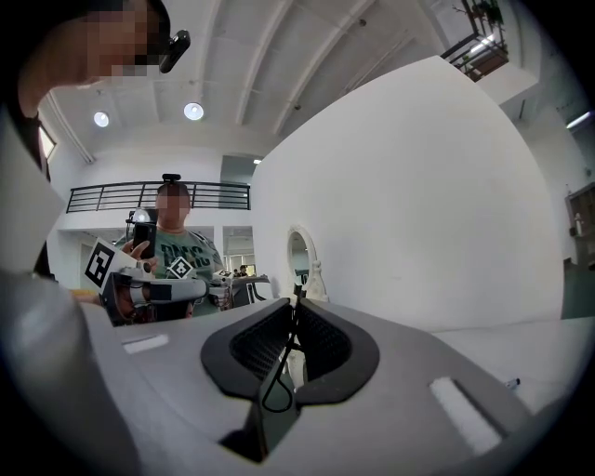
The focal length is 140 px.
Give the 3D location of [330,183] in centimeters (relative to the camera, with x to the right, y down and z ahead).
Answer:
(26.7, -40.2, 105.4)

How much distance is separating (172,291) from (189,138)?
5902mm

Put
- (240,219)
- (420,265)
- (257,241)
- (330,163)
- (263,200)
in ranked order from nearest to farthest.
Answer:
(420,265) → (330,163) → (263,200) → (257,241) → (240,219)

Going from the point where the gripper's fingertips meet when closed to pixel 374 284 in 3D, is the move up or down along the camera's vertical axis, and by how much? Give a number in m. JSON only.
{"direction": "down", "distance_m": 0.239}

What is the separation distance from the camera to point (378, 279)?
713 mm

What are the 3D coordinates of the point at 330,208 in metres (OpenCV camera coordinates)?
(0.263, -0.200, 1.063)

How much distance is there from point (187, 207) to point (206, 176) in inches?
157.69

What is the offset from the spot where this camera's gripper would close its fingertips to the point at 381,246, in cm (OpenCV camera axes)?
(47.8, 1.6, 59.9)

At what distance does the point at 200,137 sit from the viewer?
12.109ft

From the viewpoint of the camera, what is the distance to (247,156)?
14.635 ft

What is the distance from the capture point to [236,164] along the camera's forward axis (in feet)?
14.47

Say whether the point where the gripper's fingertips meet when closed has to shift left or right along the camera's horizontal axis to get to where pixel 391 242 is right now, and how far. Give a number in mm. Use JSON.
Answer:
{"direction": "right", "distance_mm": 507}

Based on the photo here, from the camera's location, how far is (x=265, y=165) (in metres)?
2.61

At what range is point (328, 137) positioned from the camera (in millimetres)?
1036

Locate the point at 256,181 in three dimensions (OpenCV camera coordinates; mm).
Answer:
(-994, -1292, 3244)

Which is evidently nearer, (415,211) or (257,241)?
(415,211)

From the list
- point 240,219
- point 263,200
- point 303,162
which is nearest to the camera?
point 303,162

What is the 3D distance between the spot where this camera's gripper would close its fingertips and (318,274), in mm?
1123

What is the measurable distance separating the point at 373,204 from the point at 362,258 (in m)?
0.34

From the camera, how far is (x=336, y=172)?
1.00m

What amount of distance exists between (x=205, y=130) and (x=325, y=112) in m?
5.12

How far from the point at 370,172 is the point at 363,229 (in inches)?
13.68

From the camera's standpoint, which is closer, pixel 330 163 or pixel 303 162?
pixel 330 163

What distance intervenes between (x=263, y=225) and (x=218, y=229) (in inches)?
60.19

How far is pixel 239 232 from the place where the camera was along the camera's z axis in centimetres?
376.3

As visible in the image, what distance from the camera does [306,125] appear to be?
4.325 ft
